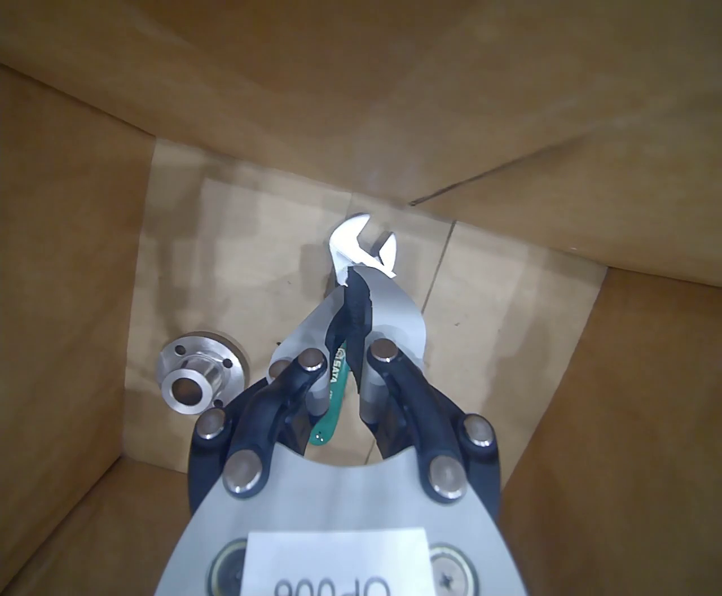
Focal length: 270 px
> If I'm looking through this camera, how far away is the point at [169, 358]?
0.187 m
> What's farther from the viewpoint: the point at [190, 559] or the point at [346, 231]?
The point at [346, 231]
> Camera distance of the point at [198, 354]?
0.187 m
> Verify: the point at [250, 269] has smaller depth from the camera than the point at [492, 569].
No
> Give the depth of the point at [308, 367] relative to the camera.
0.084 m
> The point at [346, 231] and the point at [492, 569]: distance?
0.155 m
